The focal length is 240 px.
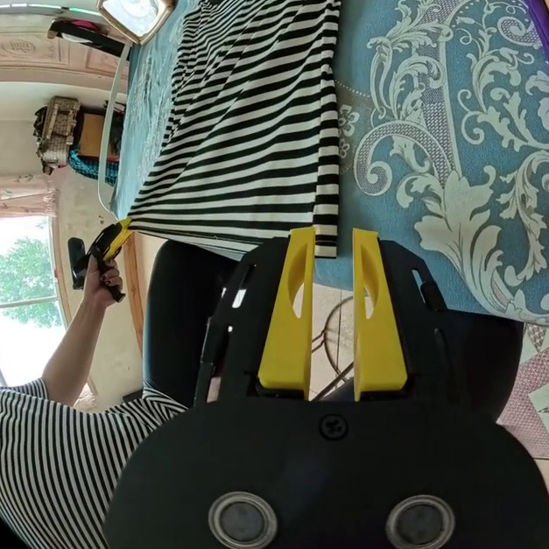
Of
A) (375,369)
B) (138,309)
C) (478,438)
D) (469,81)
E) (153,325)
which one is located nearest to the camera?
(478,438)

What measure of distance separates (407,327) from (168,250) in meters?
0.563

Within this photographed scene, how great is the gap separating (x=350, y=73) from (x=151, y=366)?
60.5cm

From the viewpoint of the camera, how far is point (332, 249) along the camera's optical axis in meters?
0.241

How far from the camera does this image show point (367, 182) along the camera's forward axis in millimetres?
213

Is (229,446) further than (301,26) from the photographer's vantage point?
No

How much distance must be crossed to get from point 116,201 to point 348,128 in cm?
126.0

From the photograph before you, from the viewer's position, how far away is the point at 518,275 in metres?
0.126

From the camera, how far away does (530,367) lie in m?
0.474

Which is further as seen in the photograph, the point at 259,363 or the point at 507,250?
the point at 507,250

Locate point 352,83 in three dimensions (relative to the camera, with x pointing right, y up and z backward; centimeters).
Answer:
(7.5, 20.8, -20.5)

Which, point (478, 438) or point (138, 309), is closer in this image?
point (478, 438)

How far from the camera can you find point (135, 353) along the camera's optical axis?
3504 millimetres

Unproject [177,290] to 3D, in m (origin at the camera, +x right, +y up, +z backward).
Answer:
(-0.210, -0.037, -0.521)

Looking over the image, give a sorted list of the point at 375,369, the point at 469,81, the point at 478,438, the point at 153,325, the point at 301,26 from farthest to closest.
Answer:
the point at 153,325 > the point at 301,26 > the point at 469,81 > the point at 375,369 > the point at 478,438

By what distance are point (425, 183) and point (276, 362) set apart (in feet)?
0.633

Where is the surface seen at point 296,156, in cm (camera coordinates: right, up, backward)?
(2.1, 13.5, -26.1)

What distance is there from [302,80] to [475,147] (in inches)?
8.57

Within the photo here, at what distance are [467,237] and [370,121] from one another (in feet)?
0.488

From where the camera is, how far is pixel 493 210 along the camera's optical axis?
0.439 feet

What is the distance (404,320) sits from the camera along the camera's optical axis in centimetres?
7.0

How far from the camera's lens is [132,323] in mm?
3394

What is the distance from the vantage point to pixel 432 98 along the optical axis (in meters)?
0.149
